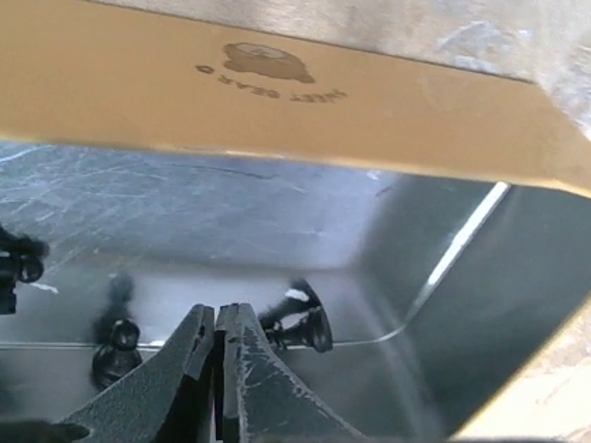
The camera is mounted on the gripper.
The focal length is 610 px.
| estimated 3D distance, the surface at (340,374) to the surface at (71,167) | 0.123 m. |
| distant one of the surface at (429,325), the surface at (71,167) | The surface at (429,325). |
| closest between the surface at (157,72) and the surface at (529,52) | The surface at (157,72). |
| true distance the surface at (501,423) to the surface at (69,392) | 0.249 m. |
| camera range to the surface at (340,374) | 0.221 m. |
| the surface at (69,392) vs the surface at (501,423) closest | The surface at (69,392). |
